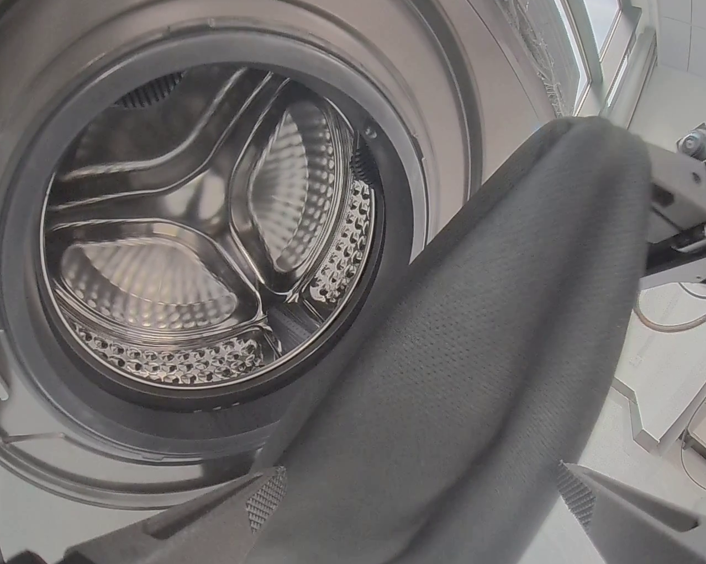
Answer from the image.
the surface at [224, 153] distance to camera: 39 cm.
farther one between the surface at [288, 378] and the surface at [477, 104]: The surface at [288, 378].
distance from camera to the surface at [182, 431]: 22 cm.
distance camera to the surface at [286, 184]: 48 cm.
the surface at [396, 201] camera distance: 25 cm.
